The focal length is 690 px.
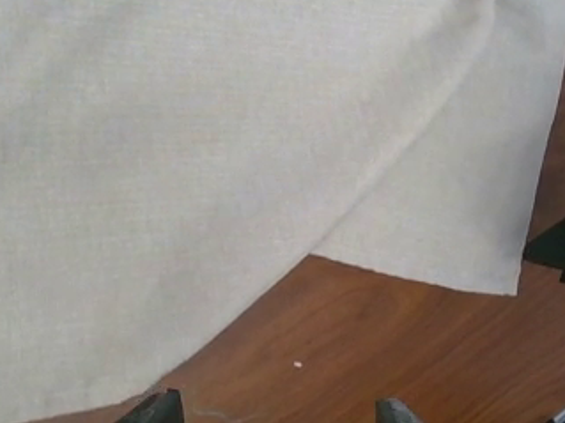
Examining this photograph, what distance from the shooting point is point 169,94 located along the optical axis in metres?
0.329

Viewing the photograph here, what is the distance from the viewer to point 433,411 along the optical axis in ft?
1.501

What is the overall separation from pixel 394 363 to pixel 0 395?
0.783ft

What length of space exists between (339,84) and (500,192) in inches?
6.41

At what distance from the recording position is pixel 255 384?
0.368m

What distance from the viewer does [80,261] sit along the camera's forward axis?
30.8cm

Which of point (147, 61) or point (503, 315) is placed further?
point (503, 315)

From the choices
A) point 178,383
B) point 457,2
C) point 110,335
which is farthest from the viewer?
point 457,2

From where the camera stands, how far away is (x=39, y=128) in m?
0.295

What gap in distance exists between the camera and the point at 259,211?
0.362 meters

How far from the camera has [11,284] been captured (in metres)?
0.291

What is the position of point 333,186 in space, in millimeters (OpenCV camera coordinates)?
(29, -13, 391)

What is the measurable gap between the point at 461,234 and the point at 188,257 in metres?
0.205

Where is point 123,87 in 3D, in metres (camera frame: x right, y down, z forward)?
(-0.070, -0.054, 0.316)

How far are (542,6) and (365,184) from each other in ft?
0.681

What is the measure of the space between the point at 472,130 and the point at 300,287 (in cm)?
16.8

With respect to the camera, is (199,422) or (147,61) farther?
(199,422)

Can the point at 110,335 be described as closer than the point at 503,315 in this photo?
Yes

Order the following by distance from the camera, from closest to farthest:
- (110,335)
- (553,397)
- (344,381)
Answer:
(110,335), (344,381), (553,397)

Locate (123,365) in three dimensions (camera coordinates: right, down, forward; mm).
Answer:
(-75, 73, 322)

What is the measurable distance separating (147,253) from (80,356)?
5.6 centimetres

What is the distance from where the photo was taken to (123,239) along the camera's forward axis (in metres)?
0.319

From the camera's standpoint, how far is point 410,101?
1.385ft
